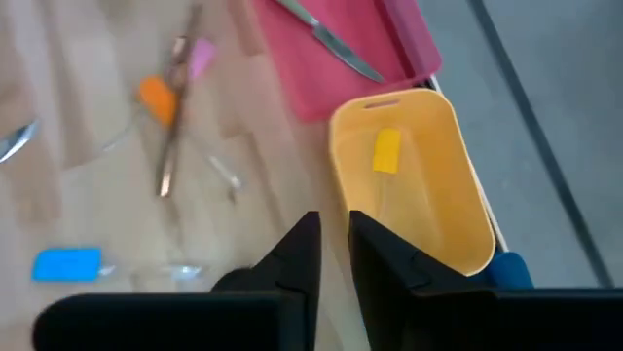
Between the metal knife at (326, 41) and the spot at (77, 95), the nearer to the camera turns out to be the spot at (77, 95).
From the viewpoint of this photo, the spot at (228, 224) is 36 cm away.
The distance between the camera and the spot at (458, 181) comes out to 36 cm.
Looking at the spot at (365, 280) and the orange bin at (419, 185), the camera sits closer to the spot at (365, 280).
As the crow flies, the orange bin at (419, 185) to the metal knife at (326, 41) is 23 cm.
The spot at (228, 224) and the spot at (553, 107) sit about 185 cm from each other.
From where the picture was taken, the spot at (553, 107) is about 159 cm away.
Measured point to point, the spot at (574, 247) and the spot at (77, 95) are 191 cm apart.
